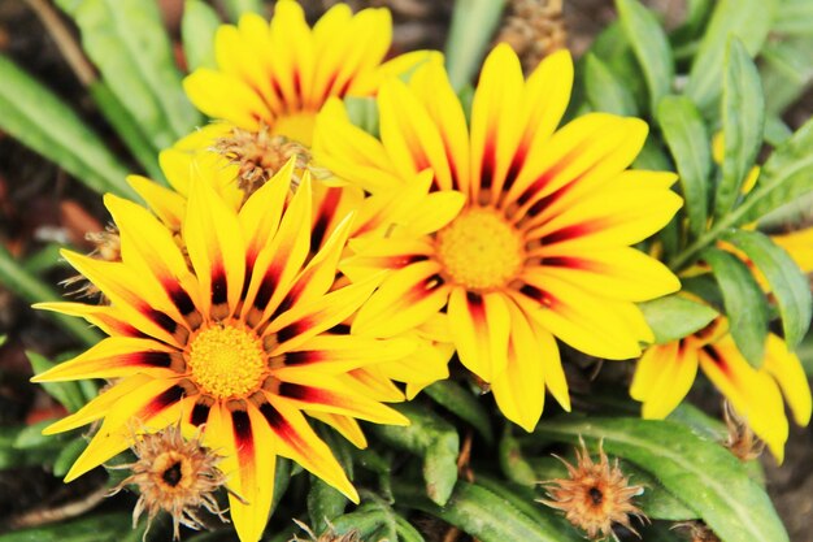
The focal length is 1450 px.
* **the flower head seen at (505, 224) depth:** 31.5 cm.
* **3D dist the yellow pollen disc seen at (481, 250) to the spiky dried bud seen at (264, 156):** 5.3 cm.
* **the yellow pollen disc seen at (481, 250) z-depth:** 31.0 cm.
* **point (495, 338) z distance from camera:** 28.8 cm.
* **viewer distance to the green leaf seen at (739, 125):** 32.6 cm.
